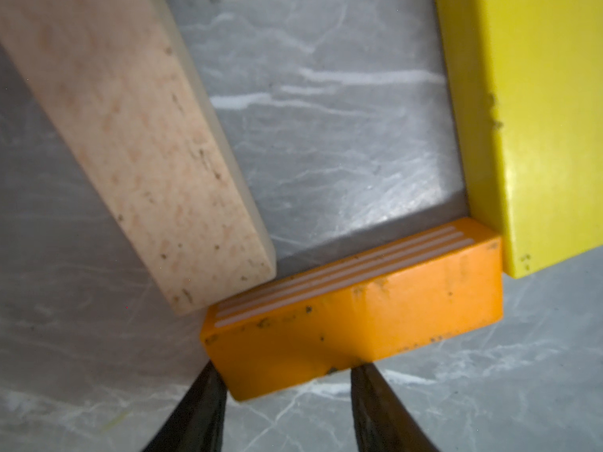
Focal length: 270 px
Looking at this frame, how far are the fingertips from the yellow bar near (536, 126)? I estimate 0.097 m.
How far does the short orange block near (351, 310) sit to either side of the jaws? About 0.017 m to the right, I think.
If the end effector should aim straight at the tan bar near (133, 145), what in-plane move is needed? 0.034 m to the left and 0.075 m up, then it's aligned.
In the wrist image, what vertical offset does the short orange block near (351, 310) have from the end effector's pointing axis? I'd say 0.032 m up.
